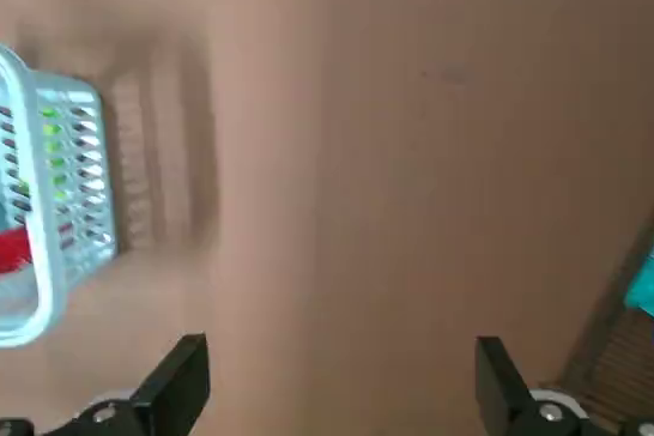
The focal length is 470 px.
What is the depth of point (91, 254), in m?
0.587
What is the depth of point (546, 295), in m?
0.651
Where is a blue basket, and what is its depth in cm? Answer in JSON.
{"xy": [48, 183], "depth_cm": 47.7}
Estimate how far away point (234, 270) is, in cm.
66.4
